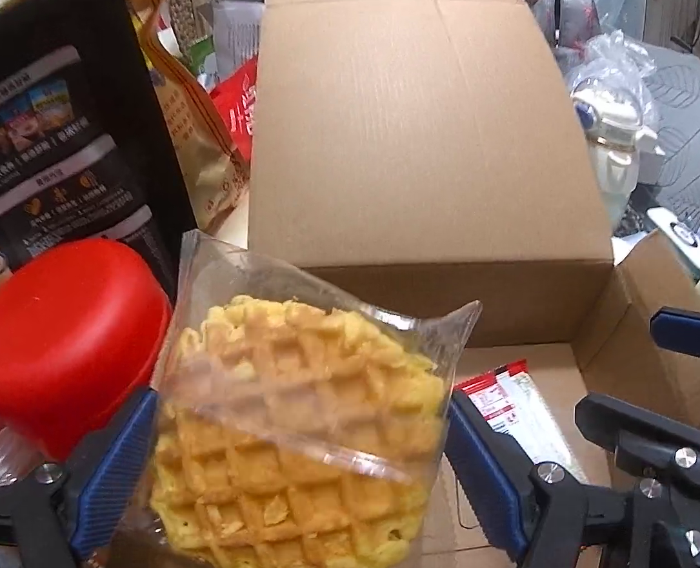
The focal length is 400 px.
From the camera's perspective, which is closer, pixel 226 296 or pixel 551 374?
pixel 226 296

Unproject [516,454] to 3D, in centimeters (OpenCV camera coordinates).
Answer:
(4.0, 4.0, 8.2)

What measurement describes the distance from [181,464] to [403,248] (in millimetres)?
161

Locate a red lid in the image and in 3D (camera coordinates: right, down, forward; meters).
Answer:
[65, 343], at (-0.099, 0.022, 0.112)

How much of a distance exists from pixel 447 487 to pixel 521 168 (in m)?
0.196

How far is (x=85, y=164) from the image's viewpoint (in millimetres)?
164

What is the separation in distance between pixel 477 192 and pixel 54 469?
231 mm

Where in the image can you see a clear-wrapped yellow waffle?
[297, 446]

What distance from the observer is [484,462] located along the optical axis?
8.2 centimetres

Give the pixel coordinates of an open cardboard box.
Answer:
(426,137)

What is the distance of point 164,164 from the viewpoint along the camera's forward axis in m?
0.197

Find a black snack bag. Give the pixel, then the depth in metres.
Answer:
[7, 156], 0.136 metres

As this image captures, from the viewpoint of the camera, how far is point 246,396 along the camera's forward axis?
91 millimetres

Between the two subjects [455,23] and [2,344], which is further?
[455,23]

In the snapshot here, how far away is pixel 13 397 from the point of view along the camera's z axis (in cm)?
10.0

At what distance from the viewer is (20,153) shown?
0.140 metres

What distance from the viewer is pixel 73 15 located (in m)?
0.112

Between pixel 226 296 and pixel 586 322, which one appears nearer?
pixel 226 296

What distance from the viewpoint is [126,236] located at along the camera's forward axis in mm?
201

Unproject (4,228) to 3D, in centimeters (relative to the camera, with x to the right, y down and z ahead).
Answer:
(-18.9, -3.1, 15.6)

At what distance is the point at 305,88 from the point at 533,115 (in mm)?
156
